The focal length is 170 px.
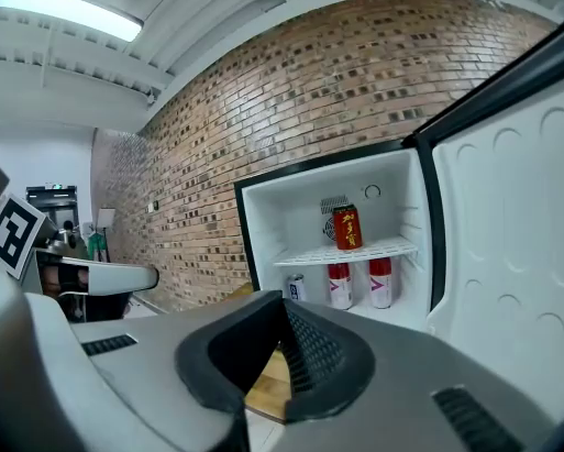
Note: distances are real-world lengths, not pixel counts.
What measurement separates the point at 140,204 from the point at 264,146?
1887 mm

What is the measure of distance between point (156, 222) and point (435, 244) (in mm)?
2105

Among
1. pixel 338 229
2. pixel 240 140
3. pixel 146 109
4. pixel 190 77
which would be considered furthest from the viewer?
pixel 146 109

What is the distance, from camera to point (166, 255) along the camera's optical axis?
1.564 meters

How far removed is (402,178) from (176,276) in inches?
76.28

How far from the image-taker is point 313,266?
547 mm

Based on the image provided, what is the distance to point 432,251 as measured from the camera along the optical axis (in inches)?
9.85

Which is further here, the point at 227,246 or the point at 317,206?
the point at 227,246

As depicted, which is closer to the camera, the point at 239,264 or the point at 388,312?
the point at 388,312

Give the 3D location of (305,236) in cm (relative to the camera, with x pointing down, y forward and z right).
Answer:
(3.8, 56.5, 7.9)

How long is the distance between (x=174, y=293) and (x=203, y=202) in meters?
1.192

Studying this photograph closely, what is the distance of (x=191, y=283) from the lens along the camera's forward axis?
1.426m

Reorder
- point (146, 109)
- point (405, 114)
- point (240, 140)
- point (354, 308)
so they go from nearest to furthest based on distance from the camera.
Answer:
point (354, 308), point (405, 114), point (240, 140), point (146, 109)

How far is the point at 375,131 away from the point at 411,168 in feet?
1.854

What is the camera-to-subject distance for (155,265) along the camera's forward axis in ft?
5.697

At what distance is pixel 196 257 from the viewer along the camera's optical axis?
1.332 metres

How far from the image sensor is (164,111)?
130.8cm

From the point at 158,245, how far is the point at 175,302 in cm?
67.9

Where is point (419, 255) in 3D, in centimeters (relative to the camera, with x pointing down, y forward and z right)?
(6.8, 29.0, 28.8)

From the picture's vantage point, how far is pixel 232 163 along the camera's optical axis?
1.025 m

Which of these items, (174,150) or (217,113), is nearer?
(217,113)

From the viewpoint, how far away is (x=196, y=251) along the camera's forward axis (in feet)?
4.319

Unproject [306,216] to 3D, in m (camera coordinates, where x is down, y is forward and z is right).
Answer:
(-0.033, 0.556, 0.082)
